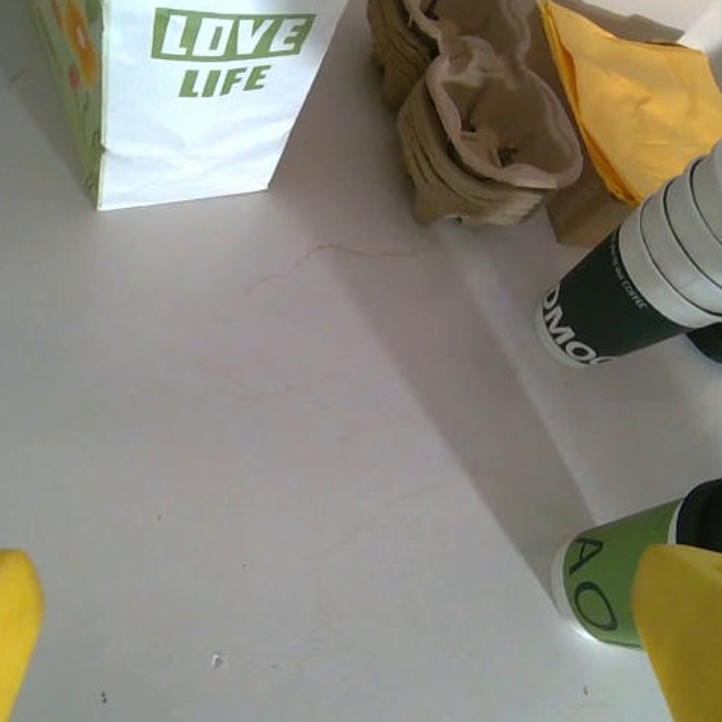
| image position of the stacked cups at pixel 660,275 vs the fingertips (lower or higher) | higher |
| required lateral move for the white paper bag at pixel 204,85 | left |
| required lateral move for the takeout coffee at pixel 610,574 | right |
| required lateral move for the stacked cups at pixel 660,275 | right |
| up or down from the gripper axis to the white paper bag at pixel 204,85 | up |
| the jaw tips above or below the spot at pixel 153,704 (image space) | above |
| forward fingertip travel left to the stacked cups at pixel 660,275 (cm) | 25.1 |
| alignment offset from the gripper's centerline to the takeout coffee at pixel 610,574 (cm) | 14.3 right, 15.9 down |
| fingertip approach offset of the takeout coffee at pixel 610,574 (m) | 0.157 |
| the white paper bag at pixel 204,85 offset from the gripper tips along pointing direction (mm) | 237 |
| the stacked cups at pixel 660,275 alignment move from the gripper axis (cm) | 18.4 right, 3.0 down |
